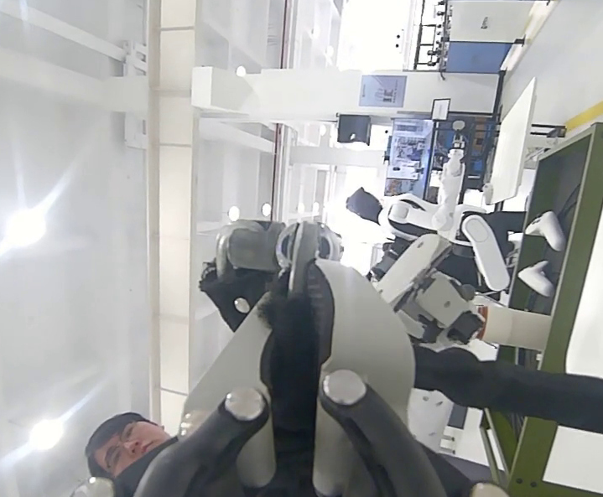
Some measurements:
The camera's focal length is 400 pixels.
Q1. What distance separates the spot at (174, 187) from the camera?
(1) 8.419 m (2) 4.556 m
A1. (2)

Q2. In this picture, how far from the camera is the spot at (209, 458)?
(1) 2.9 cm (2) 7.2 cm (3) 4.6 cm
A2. (2)

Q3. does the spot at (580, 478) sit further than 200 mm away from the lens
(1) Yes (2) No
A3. (1)

